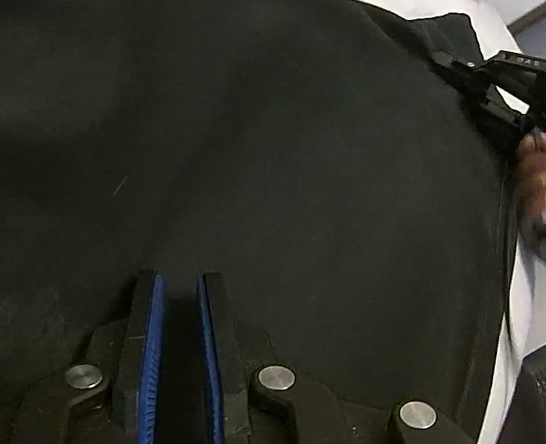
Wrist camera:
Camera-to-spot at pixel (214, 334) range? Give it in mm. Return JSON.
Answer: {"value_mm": 96}
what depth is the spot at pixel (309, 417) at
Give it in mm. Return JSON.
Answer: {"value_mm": 72}
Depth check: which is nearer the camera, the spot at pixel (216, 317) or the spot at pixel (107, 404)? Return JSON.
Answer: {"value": "spot at pixel (107, 404)"}
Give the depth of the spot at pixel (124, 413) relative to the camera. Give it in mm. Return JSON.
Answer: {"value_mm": 71}
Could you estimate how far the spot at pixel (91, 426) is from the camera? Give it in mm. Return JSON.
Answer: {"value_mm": 68}
